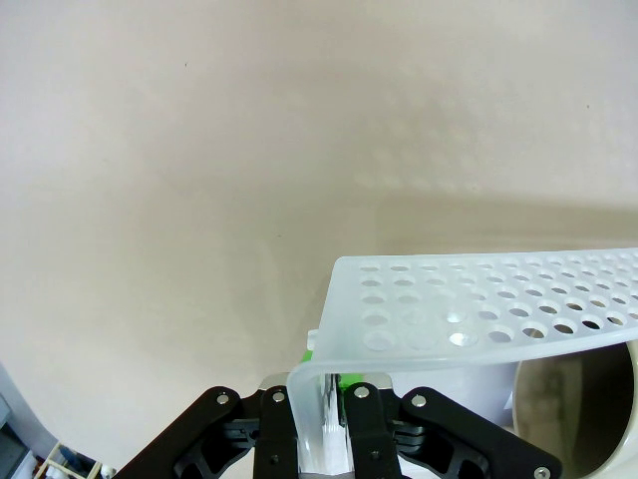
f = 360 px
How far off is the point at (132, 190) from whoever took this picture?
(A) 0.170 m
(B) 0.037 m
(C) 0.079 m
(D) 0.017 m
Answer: A
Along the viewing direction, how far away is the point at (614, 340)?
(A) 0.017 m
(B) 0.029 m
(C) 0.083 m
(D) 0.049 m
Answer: C
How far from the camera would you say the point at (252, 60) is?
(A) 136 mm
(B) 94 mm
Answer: A
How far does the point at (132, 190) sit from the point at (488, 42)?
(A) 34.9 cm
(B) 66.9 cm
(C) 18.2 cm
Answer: C
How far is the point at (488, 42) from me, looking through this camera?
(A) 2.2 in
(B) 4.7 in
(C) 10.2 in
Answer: B
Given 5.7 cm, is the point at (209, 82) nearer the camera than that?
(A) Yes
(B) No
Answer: B
